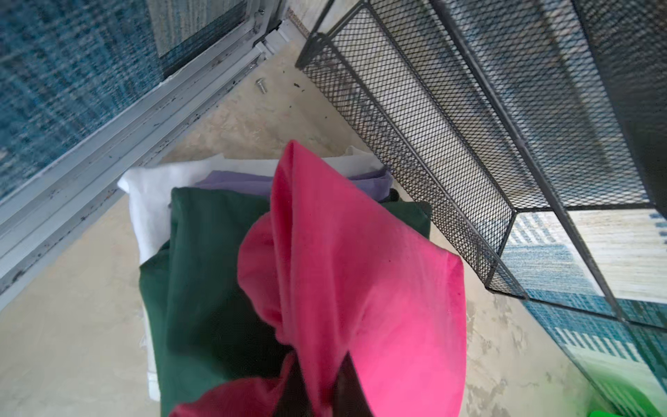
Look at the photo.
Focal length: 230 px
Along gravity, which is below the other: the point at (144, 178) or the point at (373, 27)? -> the point at (144, 178)
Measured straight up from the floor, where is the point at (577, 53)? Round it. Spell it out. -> nineteen centimetres
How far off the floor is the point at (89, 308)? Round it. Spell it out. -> zero centimetres
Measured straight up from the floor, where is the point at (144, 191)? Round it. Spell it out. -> four centimetres
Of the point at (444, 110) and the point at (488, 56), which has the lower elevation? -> the point at (444, 110)
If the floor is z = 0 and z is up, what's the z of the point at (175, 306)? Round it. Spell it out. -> eight centimetres
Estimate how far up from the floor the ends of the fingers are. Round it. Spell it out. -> sixteen centimetres
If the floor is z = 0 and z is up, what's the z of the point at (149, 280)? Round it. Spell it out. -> eight centimetres
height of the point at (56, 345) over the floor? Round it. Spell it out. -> zero centimetres
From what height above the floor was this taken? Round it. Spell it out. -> twenty-six centimetres
